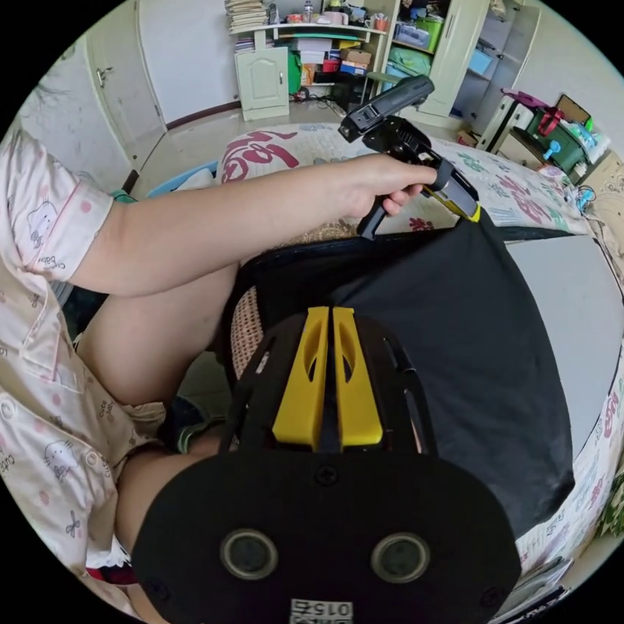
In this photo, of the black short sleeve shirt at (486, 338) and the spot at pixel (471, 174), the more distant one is the spot at pixel (471, 174).
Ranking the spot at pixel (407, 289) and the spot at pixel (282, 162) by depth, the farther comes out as the spot at pixel (282, 162).
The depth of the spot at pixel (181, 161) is 1620 millimeters.
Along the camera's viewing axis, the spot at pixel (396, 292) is 243 millimeters out.
